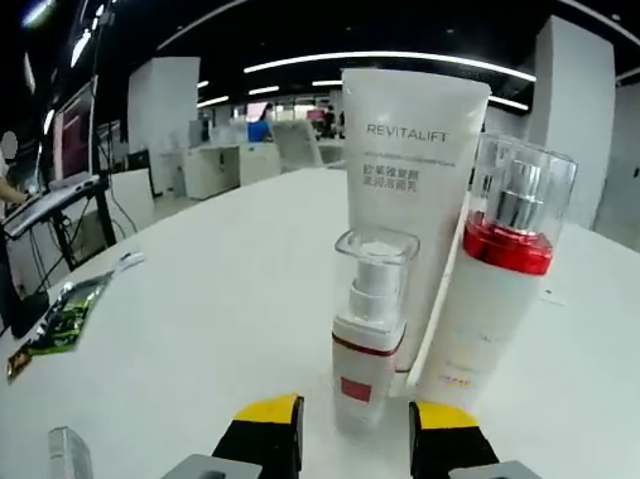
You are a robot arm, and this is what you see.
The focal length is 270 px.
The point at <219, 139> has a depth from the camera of 2947mm.
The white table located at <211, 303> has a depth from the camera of 256mm.
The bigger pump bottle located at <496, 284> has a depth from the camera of 84mm.
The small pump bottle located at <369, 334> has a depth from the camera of 96mm.
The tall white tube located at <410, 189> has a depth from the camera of 99mm.
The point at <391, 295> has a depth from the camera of 96mm.
